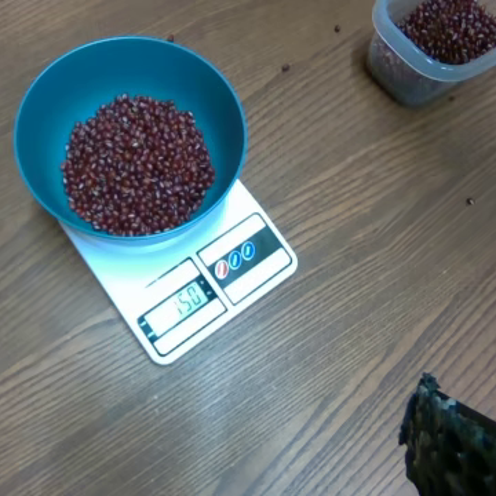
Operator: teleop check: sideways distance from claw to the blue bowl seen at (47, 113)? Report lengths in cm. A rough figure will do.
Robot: 12 to the left
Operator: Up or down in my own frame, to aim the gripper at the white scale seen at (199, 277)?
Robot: down
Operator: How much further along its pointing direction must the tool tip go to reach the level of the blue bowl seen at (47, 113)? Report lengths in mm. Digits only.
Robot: 289
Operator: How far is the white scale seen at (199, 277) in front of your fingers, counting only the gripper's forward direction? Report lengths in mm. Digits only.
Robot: 258
